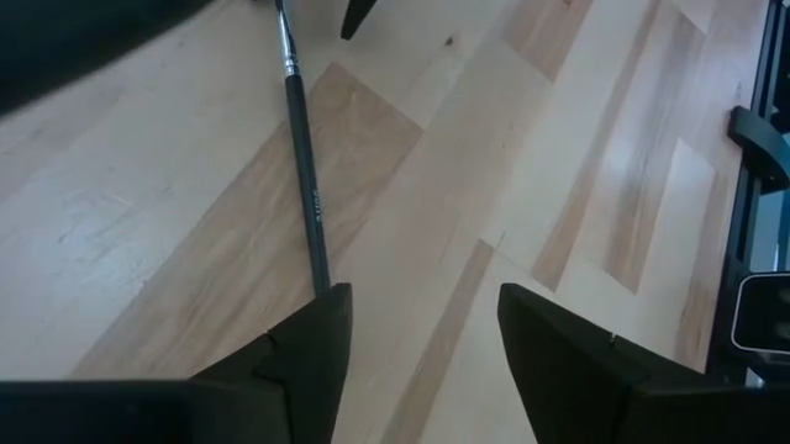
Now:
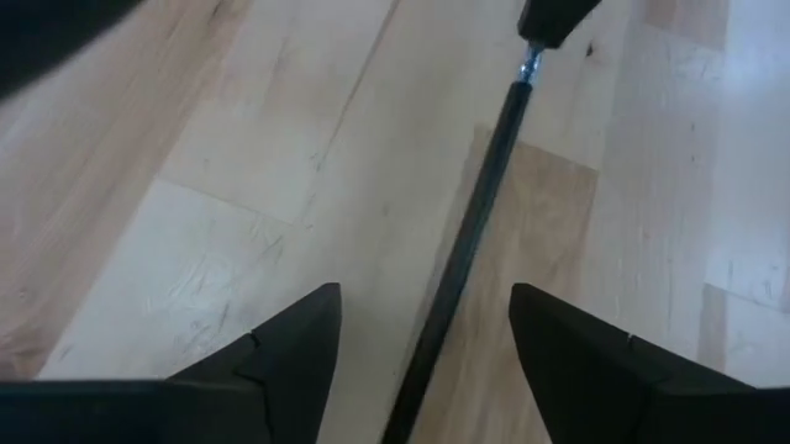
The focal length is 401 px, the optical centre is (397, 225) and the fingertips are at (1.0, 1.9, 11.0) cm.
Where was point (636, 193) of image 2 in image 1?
[448, 156]
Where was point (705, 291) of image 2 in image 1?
[477, 244]
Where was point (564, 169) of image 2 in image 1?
[396, 119]
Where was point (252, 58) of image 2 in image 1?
out of view
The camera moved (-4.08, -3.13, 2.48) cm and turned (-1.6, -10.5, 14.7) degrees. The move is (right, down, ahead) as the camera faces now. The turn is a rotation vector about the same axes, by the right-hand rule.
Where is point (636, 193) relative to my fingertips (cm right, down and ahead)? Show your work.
Match in image 1: (448, 156)
Lens distortion: small
Corrected for the turn = (448, 156) rotated by (1.6, 10.5, -14.7) degrees = (503, 121)
Parallax in x = 503 - 636 = -133 px
Pixels from centre = 503 - 397 = 106 px
Depth = (focal length × move right - pixels from centre × move ahead) / parallax = (401 × (-4.08) - 106 × 2.48) / (-133) = (-1636.08 - 262.88) / (-133) = -1898.96 / (-133) = 14.3 cm
Right of the camera = (x - centre x) × depth / focal length = (636 - 397) × 14.3 / 401 = 8.5 cm
Down from the camera = (y - centre y) × depth / focal length = (193 - 225) × 14.3 / 401 = -1.1 cm
Offset = (right, down, depth) - fingertips = (8.5, -1.1, 14.3) - (1.0, 1.9, 11.0) = (7.5, -3.0, 3.3) cm
Between the fingers? no
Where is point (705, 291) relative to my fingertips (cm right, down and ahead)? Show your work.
Match in image 1: (477, 244)
Lens distortion: small
Corrected for the turn = (477, 244) rotated by (1.6, 10.5, -14.7) degrees = (557, 202)
Parallax in x = 557 - 705 = -148 px
Pixels from centre = 557 - 397 = 160 px
Depth = (focal length × move right - pixels from centre × move ahead) / parallax = (401 × (-4.08) - 160 × 2.48) / (-148) = (-1636.08 - 396.8) / (-148) = -2032.88 / (-148) = 13.7 cm
Right of the camera = (x - centre x) × depth / focal length = (705 - 397) × 13.7 / 401 = 10.5 cm
Down from the camera = (y - centre y) × depth / focal length = (291 - 225) × 13.7 / 401 = 2.3 cm
Offset = (right, down, depth) - fingertips = (10.5, 2.3, 13.7) - (1.0, 1.9, 11.0) = (9.5, 0.4, 2.7) cm
Between the fingers? no
